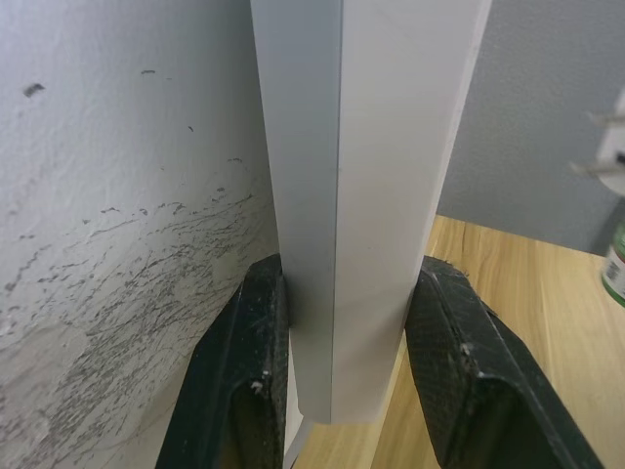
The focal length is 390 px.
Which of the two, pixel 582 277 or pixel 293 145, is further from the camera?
pixel 582 277

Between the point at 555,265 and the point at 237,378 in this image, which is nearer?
the point at 237,378

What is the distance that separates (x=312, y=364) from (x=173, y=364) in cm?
3.8

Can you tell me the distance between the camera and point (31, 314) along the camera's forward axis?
0.07 m

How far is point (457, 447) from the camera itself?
65 mm

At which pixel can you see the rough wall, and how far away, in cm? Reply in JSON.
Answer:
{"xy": [117, 244], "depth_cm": 7.7}

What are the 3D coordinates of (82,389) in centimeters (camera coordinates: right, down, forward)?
(-4.7, 3.2, 7.9)

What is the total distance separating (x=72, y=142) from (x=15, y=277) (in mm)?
23

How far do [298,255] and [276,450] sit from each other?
3.6 cm

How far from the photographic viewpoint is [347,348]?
93 millimetres

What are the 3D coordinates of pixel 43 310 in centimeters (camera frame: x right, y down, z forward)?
(-4.7, 1.4, 6.7)

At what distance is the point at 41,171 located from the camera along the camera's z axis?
2.40 inches

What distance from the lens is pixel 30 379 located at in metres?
0.07

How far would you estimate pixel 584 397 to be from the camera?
1.128 ft

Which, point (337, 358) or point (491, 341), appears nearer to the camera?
point (491, 341)

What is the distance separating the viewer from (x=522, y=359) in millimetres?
62

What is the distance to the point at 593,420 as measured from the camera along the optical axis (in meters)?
0.33

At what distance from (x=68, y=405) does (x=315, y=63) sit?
0.08m
